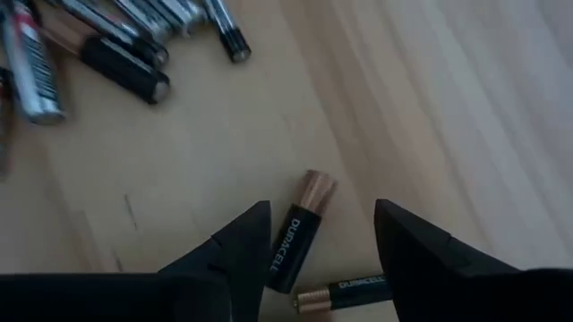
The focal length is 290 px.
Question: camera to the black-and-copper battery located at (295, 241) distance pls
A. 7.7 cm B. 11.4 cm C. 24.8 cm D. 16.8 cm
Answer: B

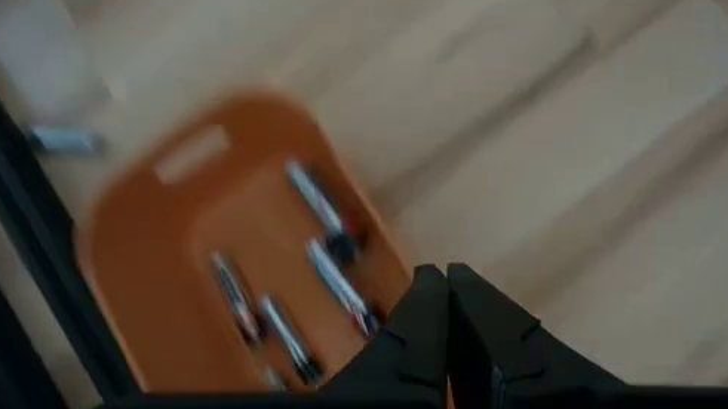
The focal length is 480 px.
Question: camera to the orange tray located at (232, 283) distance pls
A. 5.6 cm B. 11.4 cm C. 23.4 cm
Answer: C

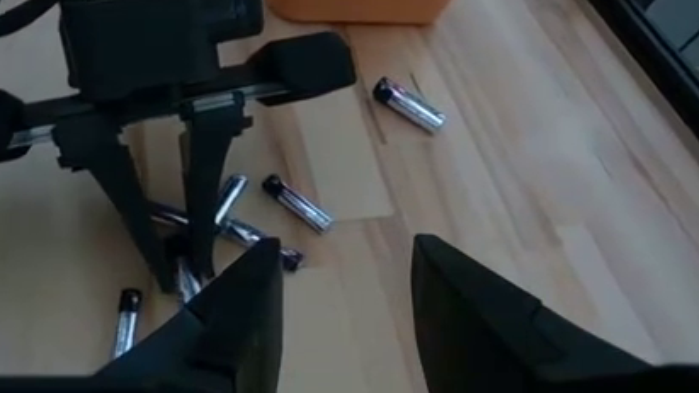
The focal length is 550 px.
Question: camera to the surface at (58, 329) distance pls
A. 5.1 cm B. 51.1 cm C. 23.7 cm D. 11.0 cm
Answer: C

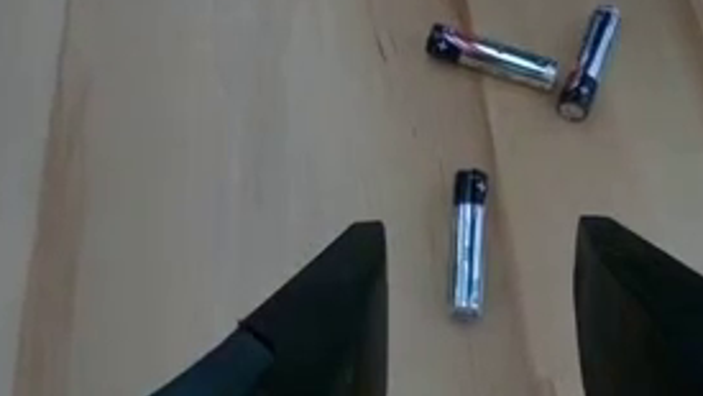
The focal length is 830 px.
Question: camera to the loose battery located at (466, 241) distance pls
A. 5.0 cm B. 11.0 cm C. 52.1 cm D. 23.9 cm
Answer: D

